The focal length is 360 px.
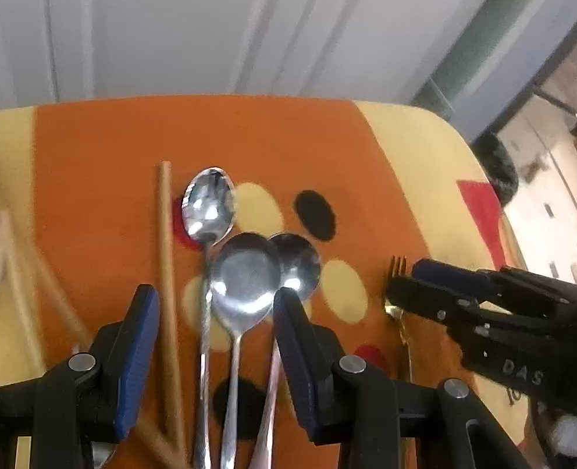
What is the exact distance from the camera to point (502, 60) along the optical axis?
0.687 m

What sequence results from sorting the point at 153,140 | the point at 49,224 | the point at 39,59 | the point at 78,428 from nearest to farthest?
the point at 78,428
the point at 49,224
the point at 153,140
the point at 39,59

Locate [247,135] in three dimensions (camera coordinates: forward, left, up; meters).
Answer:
(0.242, 0.027, 0.069)

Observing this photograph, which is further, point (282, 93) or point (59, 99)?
point (282, 93)

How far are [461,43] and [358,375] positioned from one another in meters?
0.994

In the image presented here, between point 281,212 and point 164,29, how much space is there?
1.573 ft

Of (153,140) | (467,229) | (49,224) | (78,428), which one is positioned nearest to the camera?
(78,428)

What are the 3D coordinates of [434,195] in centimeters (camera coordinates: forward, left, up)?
(29.5, -13.0, 3.1)

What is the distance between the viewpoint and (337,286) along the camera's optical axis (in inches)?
8.52

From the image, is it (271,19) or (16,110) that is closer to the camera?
(16,110)

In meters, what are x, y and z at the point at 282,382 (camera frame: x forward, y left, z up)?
(0.178, 0.001, -0.078)

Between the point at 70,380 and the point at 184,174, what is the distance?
0.162 meters

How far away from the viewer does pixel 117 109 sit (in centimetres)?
21.0

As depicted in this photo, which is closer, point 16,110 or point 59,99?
point 16,110

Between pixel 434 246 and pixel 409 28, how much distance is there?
63.3cm

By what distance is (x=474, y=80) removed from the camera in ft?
2.568

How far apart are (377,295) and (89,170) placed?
0.195 m

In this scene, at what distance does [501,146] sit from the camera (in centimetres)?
98.8

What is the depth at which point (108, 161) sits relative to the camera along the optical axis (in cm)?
19.2

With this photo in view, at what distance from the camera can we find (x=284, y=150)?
0.249 meters

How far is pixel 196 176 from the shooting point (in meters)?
0.196

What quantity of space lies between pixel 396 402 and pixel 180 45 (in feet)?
2.112

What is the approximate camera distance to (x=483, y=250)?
29.3 cm
